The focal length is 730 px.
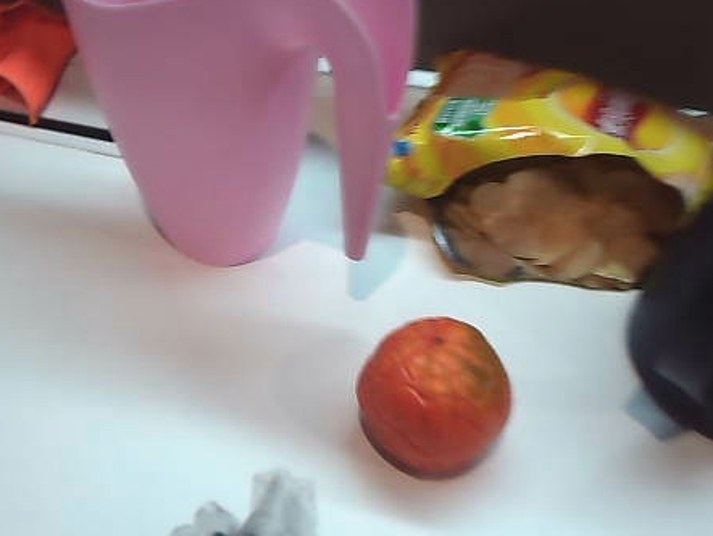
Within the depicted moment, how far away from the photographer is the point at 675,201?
0.484 m

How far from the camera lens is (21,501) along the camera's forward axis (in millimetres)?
353

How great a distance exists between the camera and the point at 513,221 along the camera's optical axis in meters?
0.482

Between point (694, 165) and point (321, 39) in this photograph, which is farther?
point (694, 165)

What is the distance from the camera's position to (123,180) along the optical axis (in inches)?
20.79

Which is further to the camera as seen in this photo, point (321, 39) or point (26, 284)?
point (26, 284)

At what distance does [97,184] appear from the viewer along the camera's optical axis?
0.522m

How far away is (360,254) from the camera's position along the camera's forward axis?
15.93 inches

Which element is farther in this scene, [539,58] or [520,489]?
[539,58]

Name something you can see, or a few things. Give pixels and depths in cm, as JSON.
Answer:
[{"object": "orange fruit", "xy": [434, 394], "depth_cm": 33.3}]

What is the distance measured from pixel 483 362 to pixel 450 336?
0.019 metres

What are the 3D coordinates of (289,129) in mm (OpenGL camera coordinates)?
(-36, 75, -394)

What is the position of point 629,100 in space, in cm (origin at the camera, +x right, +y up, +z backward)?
(17.9, 11.0, -50.0)

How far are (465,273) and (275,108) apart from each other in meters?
0.175

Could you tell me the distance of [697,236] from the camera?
371 millimetres

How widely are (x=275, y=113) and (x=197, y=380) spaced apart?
154mm

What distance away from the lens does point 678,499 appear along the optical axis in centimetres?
37.6

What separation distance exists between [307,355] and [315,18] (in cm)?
19.8
